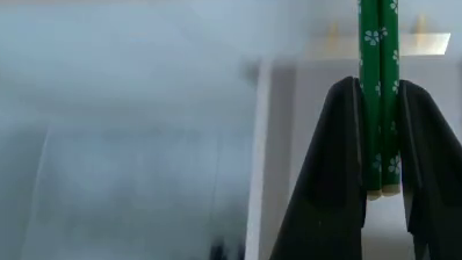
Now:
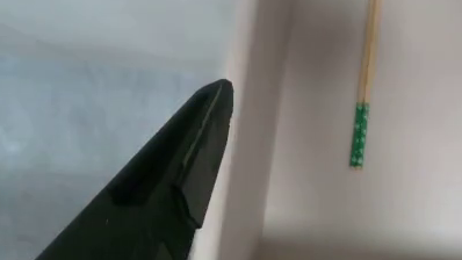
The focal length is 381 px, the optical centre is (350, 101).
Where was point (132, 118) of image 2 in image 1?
[190, 155]
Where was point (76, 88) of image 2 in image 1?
[147, 135]
